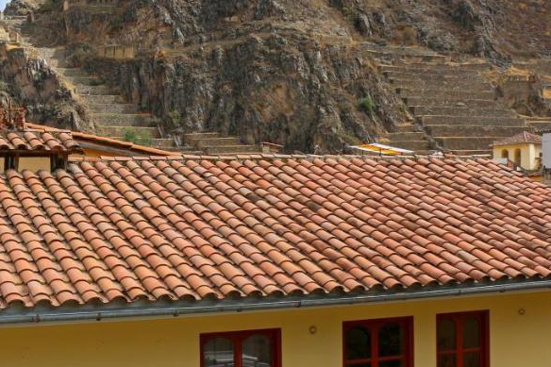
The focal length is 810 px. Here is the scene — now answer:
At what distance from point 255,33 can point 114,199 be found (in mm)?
54004

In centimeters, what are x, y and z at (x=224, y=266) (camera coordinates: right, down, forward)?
(-47, 75, 735)

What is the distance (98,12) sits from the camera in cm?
6501

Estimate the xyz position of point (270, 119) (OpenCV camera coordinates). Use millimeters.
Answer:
(-426, -4522, 57522)

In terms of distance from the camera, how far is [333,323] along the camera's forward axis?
26.6 ft

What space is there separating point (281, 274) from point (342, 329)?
1.18m

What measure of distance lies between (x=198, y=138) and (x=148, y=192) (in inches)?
1878

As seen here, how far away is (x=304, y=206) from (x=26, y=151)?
126 inches

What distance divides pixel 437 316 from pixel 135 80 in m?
53.8

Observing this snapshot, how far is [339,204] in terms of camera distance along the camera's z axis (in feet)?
31.4

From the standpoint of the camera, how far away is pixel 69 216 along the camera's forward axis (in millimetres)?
7929

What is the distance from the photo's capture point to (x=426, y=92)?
6357 cm

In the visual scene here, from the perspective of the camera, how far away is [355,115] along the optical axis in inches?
2251

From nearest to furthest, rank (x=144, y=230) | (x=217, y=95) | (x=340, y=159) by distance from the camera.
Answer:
(x=144, y=230) < (x=340, y=159) < (x=217, y=95)

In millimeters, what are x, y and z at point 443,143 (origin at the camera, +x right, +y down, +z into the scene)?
(11014, -2659, 56276)

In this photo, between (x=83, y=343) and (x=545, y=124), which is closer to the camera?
(x=83, y=343)

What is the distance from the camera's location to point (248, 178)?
393 inches

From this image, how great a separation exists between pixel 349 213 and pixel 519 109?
59.3 m

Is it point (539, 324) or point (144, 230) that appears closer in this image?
point (144, 230)

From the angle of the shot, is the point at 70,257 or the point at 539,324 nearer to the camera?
the point at 70,257

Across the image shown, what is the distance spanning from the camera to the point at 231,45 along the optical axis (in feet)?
199

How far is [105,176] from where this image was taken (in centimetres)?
920

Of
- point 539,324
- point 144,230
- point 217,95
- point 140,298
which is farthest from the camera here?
point 217,95
